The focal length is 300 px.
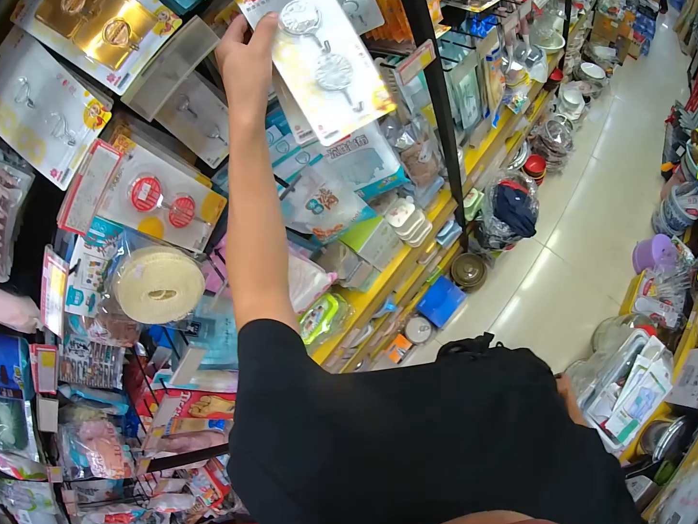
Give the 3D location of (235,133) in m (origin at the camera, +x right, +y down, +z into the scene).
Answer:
(-0.121, -0.133, 0.271)

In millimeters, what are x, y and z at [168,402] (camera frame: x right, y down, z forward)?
(-337, 253, 421)

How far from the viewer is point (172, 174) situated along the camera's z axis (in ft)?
1.110

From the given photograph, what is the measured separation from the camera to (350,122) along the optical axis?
302 mm

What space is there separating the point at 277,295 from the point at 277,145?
291mm

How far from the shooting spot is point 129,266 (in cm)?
30.6

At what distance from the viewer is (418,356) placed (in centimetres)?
142.5

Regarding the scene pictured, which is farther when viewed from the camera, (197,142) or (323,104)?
(197,142)

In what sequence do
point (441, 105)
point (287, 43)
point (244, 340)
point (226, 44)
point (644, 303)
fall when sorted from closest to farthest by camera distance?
point (226, 44) < point (287, 43) < point (244, 340) < point (441, 105) < point (644, 303)

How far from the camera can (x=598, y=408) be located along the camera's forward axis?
59.0 centimetres

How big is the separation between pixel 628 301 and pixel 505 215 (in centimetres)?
88.2

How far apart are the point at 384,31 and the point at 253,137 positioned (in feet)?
1.356

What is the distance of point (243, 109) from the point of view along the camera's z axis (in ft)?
0.847

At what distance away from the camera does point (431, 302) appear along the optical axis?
1321 millimetres

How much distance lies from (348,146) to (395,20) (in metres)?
0.291

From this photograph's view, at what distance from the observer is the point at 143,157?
0.957ft

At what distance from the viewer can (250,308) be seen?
343 mm

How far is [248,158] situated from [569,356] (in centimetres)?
161.0

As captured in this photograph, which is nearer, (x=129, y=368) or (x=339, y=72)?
(x=339, y=72)

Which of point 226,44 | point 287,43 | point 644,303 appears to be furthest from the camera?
point 644,303

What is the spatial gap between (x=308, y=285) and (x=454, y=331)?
3.670 feet

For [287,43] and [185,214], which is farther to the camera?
[185,214]

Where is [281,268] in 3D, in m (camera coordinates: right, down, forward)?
(-0.086, 0.008, 0.370)
